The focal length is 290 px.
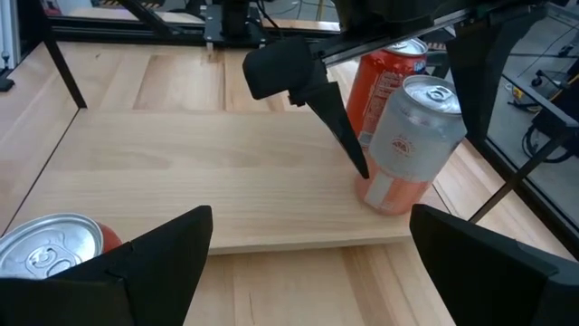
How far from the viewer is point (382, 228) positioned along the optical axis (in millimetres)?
285

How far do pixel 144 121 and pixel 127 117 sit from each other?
23mm

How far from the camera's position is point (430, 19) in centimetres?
17.3

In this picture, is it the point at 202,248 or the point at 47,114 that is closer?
the point at 202,248

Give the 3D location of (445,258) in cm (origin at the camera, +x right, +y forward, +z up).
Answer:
(4.7, 8.7, -2.8)

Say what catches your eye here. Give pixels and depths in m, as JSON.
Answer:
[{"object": "silver-and-pink can", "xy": [409, 144], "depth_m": 0.231}, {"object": "plank", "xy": [208, 172], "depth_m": 0.311}, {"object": "red can", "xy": [375, 77], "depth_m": 0.294}]

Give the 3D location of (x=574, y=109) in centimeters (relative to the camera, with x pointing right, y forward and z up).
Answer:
(179.2, 182.4, 35.1)

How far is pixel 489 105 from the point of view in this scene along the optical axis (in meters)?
0.20

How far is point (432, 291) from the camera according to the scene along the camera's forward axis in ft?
0.95

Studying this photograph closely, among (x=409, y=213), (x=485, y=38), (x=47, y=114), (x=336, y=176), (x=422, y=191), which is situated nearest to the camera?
(x=485, y=38)

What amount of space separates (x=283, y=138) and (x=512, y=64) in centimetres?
340.5

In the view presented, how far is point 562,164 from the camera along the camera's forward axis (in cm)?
180.3

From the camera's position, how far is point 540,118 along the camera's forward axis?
2.01 metres

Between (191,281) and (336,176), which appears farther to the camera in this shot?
(336,176)

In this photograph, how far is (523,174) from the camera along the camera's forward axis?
227 millimetres

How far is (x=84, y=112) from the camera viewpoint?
35.0 cm

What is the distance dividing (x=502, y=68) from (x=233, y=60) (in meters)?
0.49

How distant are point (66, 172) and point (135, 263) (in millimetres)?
291
